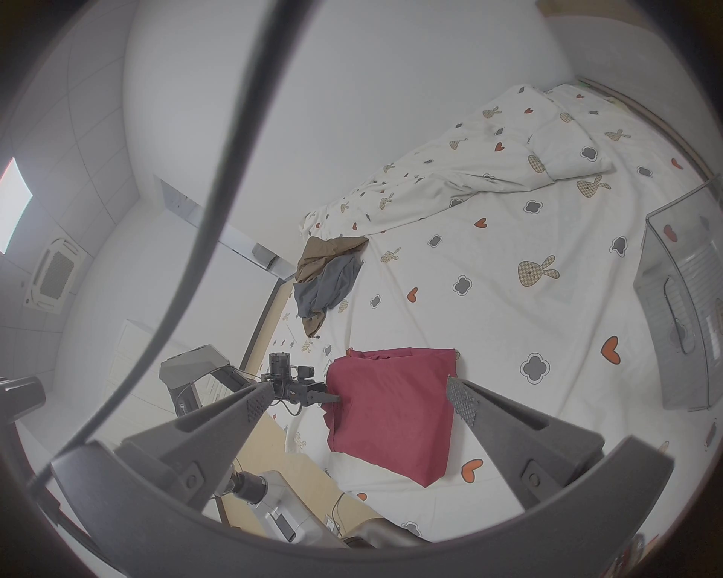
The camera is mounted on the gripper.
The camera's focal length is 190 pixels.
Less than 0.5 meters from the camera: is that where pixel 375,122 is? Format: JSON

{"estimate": false}

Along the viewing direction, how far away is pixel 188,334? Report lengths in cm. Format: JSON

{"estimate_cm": 226.9}

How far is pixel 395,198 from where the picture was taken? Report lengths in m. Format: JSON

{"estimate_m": 0.724}

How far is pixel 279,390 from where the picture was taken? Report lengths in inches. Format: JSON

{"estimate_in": 16.3}

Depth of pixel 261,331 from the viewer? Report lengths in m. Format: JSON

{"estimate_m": 3.017}

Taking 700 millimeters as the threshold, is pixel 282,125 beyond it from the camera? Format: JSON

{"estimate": true}

